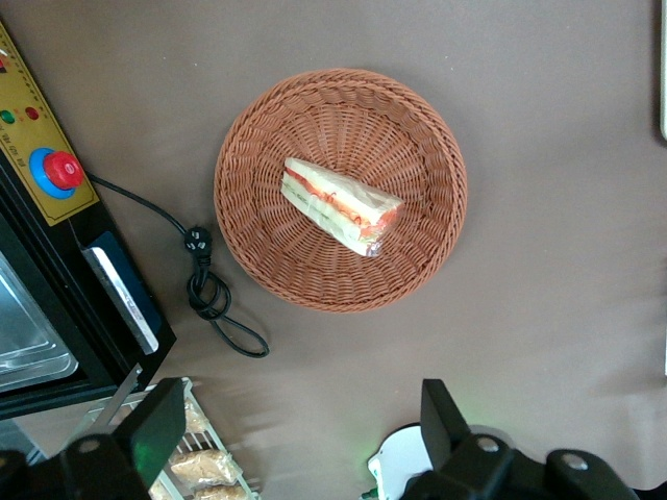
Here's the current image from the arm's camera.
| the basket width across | 29 cm |
